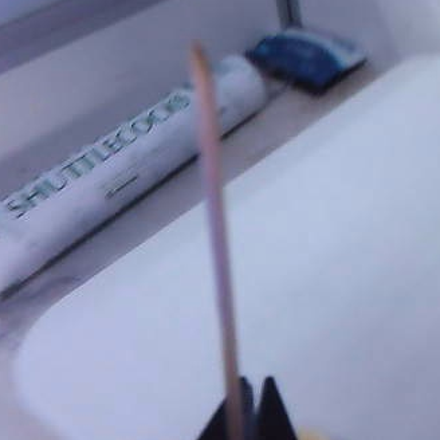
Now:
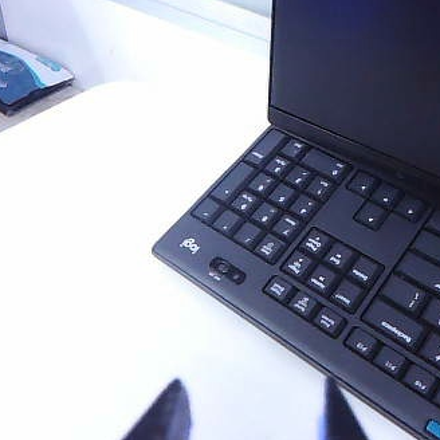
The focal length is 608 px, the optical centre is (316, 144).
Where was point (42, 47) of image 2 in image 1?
[336, 30]
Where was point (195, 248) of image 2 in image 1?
out of view
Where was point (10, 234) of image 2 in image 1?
[369, 201]
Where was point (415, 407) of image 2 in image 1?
out of view
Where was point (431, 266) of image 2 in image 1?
out of view
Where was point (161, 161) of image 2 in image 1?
out of view
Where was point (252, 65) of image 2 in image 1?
out of view
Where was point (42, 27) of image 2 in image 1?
[337, 11]
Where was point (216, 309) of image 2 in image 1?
out of view
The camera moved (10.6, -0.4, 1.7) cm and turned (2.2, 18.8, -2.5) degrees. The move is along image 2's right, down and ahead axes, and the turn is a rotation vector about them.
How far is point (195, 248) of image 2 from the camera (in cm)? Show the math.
In image 1: out of view, so can't triangulate
Depth ≈ 42.7 cm
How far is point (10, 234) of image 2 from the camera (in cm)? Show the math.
In image 1: (369, 201)
Lens distortion: small
Corrected for the turn = (369, 201) rotated by (-2.2, -18.8, 2.5) degrees = (163, 225)
Shift in x = 163 − 10 = 153 px
Pixels from centre = 163 − 316 = -153 px
Depth = (focal length × move right − pixels from centre × move ahead) ÷ shift = (608 × 10.6 − (-153) × 1.7) ÷ 153 = (6444.8 − (-260.1)) ÷ 153 = 6704.9 ÷ 153 = 43.8 cm
